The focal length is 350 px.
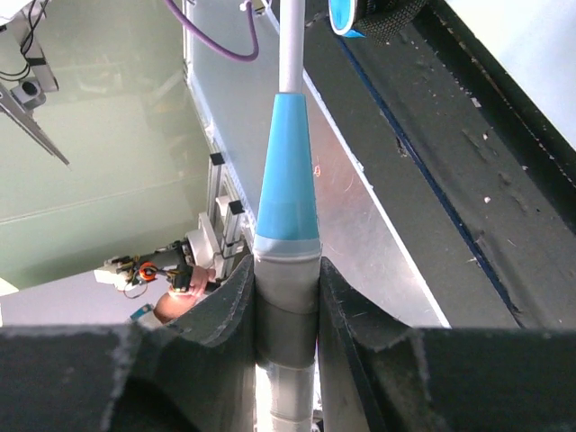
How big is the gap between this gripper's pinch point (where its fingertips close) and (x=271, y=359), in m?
0.043

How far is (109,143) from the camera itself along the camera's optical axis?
51.50 inches

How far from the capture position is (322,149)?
379 mm

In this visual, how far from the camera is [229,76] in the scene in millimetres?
585

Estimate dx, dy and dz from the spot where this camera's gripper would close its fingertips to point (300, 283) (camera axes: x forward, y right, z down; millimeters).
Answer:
(-35, 4, 4)

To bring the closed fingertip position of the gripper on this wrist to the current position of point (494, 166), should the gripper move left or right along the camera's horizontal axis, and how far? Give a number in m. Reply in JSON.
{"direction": "right", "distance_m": 0.121}

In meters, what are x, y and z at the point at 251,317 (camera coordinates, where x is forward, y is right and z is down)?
(0.101, -0.012, 0.028)

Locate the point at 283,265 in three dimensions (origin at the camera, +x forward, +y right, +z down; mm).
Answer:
(113, -3, 15)

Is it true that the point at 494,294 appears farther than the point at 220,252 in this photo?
No

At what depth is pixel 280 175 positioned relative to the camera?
0.110m

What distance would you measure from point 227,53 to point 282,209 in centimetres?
30.3

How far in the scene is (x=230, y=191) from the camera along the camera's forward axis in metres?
0.784

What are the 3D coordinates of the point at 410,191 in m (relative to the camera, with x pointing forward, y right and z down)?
(0.273, 0.092, -0.021)

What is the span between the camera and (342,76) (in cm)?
31.3

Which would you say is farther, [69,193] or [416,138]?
[69,193]

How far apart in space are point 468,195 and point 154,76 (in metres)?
1.174

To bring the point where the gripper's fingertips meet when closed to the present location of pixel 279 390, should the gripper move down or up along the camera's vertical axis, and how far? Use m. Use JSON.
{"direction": "down", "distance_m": 0.044}

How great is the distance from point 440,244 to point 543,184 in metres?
0.086

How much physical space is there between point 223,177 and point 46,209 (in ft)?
3.618

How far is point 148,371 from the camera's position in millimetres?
39

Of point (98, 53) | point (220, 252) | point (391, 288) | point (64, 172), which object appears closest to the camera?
point (391, 288)

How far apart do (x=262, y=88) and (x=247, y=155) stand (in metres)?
0.153

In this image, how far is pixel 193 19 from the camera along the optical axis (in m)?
0.683

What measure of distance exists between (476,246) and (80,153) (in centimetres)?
142.0

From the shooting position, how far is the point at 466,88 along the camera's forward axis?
0.692 ft

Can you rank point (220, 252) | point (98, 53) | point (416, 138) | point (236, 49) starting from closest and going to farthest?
point (416, 138)
point (236, 49)
point (220, 252)
point (98, 53)

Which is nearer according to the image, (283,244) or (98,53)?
(283,244)
